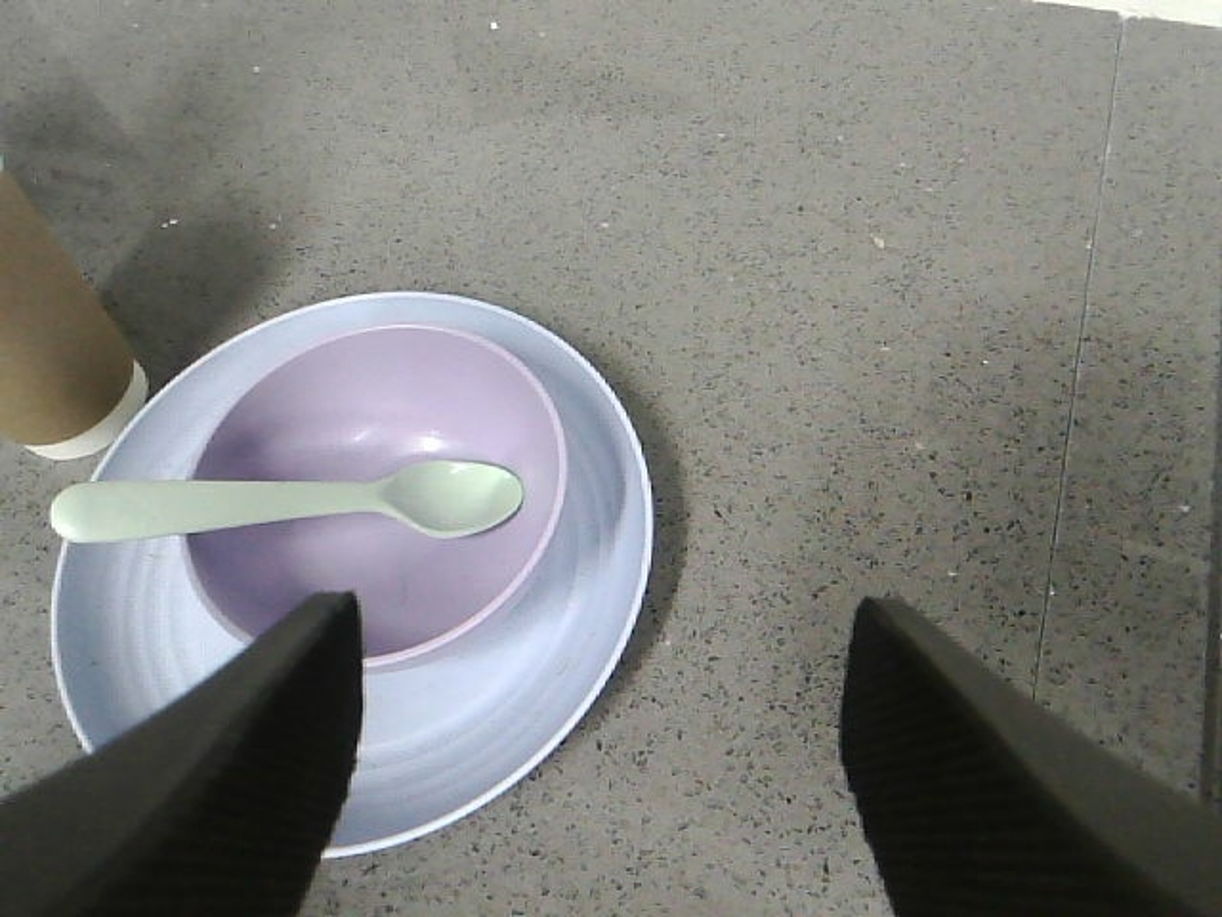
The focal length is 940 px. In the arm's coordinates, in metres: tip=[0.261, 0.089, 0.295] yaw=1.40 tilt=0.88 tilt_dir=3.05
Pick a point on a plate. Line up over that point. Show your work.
Plate: at (461, 725)
Where the gripper would land: (651, 843)
Gap right in the image ≈ -0.066 m
Gap up in the image ≈ 0.037 m
Image right, in the arm's axes = (cos(yaw), sin(yaw)) = (cos(1.40), sin(1.40)) = (0.170, 0.985)
Image up, in the arm's axes = (-sin(yaw), cos(yaw)) = (-0.985, 0.170)
Move = gap right × image right + gap up × image up = -0.066 × (0.170, 0.985) + 0.037 × (-0.985, 0.170) = (-0.048, -0.059) m
New position = tip + move = (0.261, 0.089) + (-0.048, -0.059) = (0.213, 0.030) m
Distance to move = √((-0.048)² + (-0.059)²) = 0.076 m
Lined up already (within 0.02 m)? 0.076 ≥ 0.02, so no
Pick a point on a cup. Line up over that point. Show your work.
Cup: at (73, 383)
Where the gripper would land: (651, 843)
Gap right in the image ≈ -0.237 m
Gap up in the image ≈ 0.173 m
Image right, in the arm's axes = (cos(yaw), sin(yaw)) = (cos(1.40), sin(1.40)) = (0.170, 0.985)
Image up, in the arm's axes = (-sin(yaw), cos(yaw)) = (-0.985, 0.170)
Move = gap right × image right + gap up × image up = -0.237 × (0.170, 0.985) + 0.173 × (-0.985, 0.170) = (-0.211, -0.204) m
New position = tip + move = (0.261, 0.089) + (-0.211, -0.204) = (0.050, -0.115) m
Distance to move = √((-0.211)² + (-0.204)²) = 0.293 m
Lined up already (within 0.02 m)? 0.293 ≥ 0.02, so no
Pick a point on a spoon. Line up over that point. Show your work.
Spoon: at (443, 497)
Where the gripper would land: (651, 843)
Gap right in the image ≈ -0.079 m
Gap up in the image ≈ 0.120 m
Image right, in the arm's axes = (cos(yaw), sin(yaw)) = (cos(1.40), sin(1.40)) = (0.170, 0.985)
Image up, in the arm's axes = (-sin(yaw), cos(yaw)) = (-0.985, 0.170)
Move = gap right × image right + gap up × image up = -0.079 × (0.170, 0.985) + 0.120 × (-0.985, 0.170) = (-0.132, -0.057) m
New position = tip + move = (0.261, 0.089) + (-0.132, -0.057) = (0.129, 0.032) m
Distance to move = √((-0.132)² + (-0.057)²) = 0.144 m
Lined up already (within 0.02 m)? 0.144 ≥ 0.02, so no
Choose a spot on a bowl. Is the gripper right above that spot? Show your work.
Bowl: at (379, 400)
Where the gripper would land: (651, 843)
Gap right in the image ≈ -0.110 m
Gap up in the image ≈ 0.165 m
Image right, in the arm's axes = (cos(yaw), sin(yaw)) = (cos(1.40), sin(1.40)) = (0.170, 0.985)
Image up, in the arm's axes = (-sin(yaw), cos(yaw)) = (-0.985, 0.170)
Move = gap right × image right + gap up × image up = -0.110 × (0.170, 0.985) + 0.165 × (-0.985, 0.170) = (-0.181, -0.080) m
New position = tip + move = (0.261, 0.089) + (-0.181, -0.080) = (0.080, 0.009) m
Distance to move = √((-0.181)² + (-0.080)²) = 0.198 m
Lined up (within 0.02 m)? 0.198 ≥ 0.02, so no
